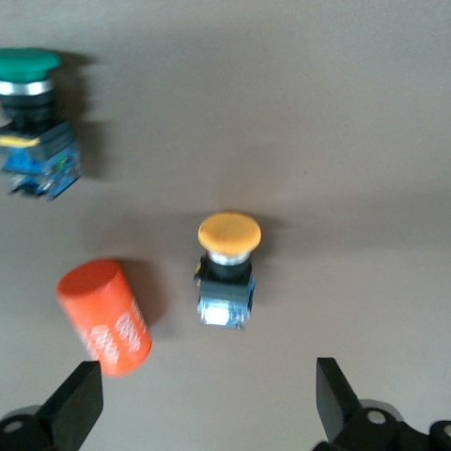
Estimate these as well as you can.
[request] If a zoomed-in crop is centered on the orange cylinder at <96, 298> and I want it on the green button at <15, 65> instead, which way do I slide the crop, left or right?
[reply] left
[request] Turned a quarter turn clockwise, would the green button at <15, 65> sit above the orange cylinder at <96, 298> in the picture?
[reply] yes
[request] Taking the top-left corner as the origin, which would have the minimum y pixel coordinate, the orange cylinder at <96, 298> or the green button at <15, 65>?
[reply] the green button
